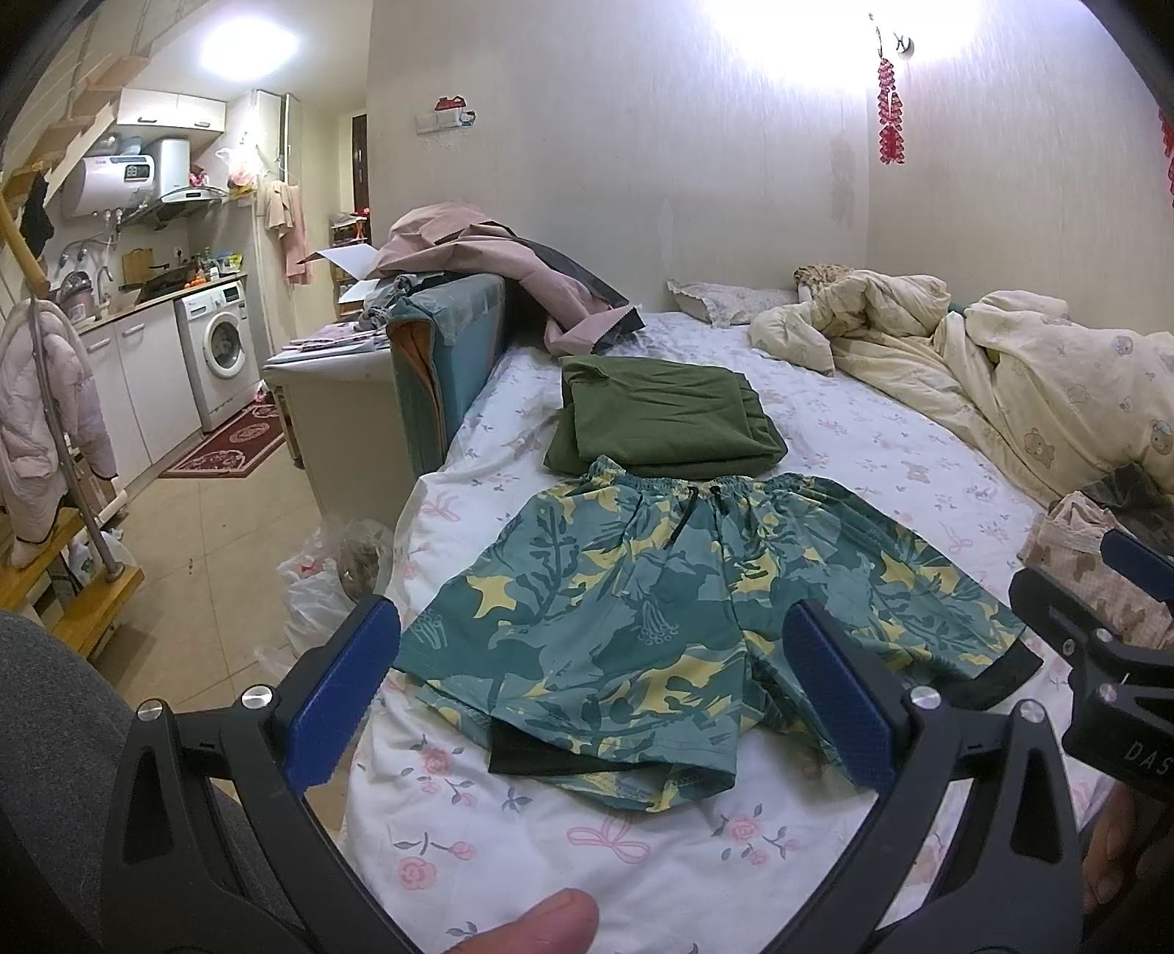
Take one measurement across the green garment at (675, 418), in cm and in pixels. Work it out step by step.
Real size ≈ 30.0 cm
Opposite edges: (559, 414), (773, 423)
Size in the image = sqrt((773 - 559)^2 + (423 - 414)^2) = 214 px
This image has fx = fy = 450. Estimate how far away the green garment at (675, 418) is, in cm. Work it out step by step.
Depth = focal length * real size / size in the image = 450 * 30.0 / 214 = 63.1 cm
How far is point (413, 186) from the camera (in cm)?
139.5
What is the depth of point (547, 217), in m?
1.497
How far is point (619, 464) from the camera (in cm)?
55.3
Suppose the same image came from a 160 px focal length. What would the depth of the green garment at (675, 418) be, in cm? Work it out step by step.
Depth = focal length * real size / size in the image = 160 * 30.0 / 214 = 22.4 cm
